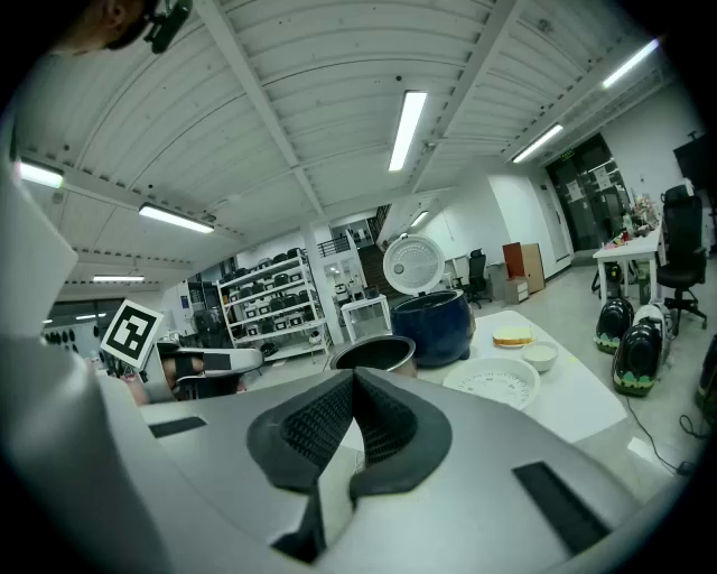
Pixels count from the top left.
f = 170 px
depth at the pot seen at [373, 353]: 0.52 m.
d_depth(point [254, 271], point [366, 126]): 1.47 m.
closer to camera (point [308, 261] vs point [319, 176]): Point [319, 176].
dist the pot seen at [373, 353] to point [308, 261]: 3.11 m.
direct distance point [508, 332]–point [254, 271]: 3.66 m.
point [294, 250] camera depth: 3.01 m.
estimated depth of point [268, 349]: 3.12 m.
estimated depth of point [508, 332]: 0.45 m.
